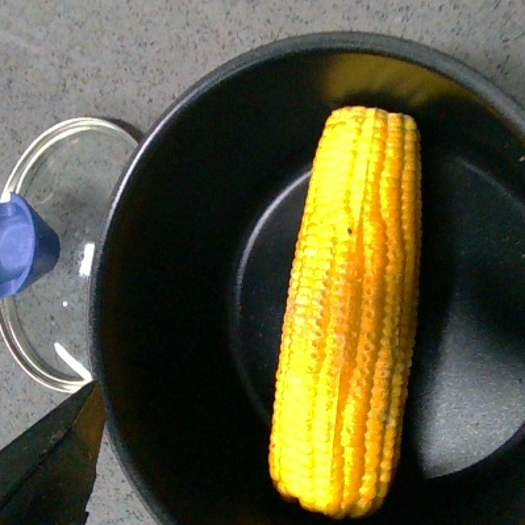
If the corn were slid sideways to the farther side edge of the photo, which edge would it reach, left or right? Answer in JSON.
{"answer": "left"}
Which way must the camera pan, left or right, for the corn to leave the frame without ever passing the middle? Answer in JSON.
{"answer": "left"}
